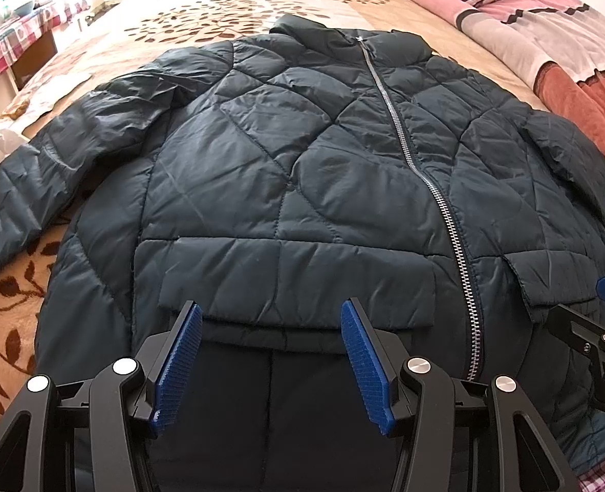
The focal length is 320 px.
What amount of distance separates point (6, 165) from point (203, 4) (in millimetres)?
639

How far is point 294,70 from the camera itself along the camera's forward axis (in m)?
0.32

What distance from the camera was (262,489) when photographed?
12.8cm

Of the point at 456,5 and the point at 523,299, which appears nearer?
the point at 523,299

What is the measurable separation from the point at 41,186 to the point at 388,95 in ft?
1.20

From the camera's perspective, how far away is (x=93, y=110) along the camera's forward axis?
21.1 centimetres

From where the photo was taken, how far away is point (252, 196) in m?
0.18

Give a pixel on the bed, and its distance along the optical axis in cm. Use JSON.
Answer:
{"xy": [223, 0], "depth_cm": 59.1}

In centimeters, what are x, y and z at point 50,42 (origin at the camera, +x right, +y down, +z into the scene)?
(-134.7, -111.3, 100.0)

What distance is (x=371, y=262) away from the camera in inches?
6.50

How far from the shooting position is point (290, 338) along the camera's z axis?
0.481 feet

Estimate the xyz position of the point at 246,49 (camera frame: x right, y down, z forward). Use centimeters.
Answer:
(-6.4, -24.4, 32.9)

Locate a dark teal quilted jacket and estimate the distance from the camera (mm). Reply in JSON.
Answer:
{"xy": [317, 170], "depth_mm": 203}

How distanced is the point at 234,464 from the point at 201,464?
0.68 inches

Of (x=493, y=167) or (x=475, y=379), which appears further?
(x=493, y=167)

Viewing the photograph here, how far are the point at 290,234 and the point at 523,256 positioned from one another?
0.549ft

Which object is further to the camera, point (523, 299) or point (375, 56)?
point (375, 56)

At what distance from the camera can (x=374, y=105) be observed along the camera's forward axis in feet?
0.99

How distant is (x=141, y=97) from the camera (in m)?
0.23
